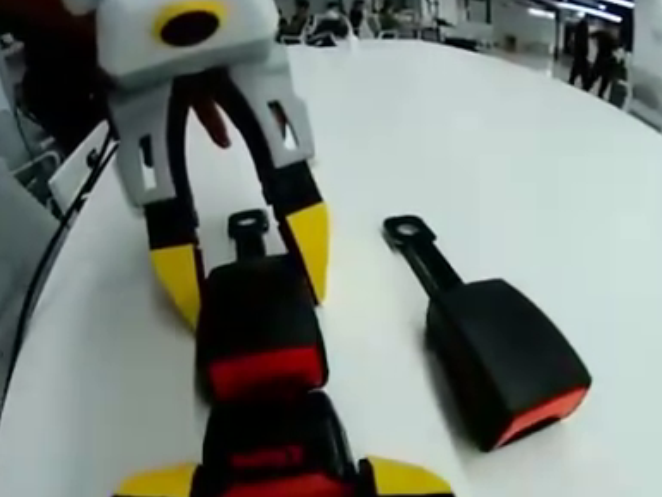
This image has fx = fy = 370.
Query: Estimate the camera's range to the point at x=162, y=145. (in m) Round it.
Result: About 0.15m.
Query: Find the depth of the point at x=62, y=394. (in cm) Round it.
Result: Close to 14cm.
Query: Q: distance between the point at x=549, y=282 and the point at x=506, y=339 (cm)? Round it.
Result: About 10cm.
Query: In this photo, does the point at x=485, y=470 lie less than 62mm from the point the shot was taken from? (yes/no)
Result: no
